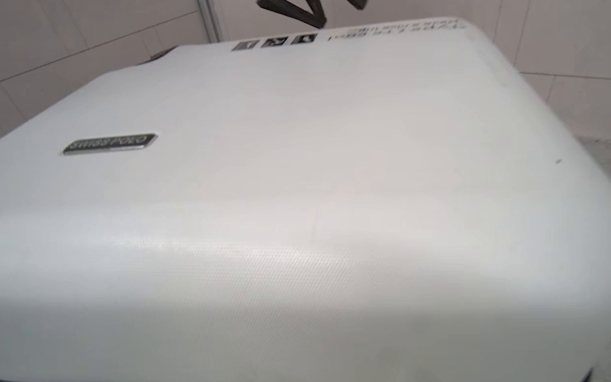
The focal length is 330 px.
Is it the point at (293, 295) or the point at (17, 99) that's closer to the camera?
point at (293, 295)
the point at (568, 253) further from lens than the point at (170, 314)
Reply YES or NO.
NO
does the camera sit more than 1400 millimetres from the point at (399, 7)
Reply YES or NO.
NO
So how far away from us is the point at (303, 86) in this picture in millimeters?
229
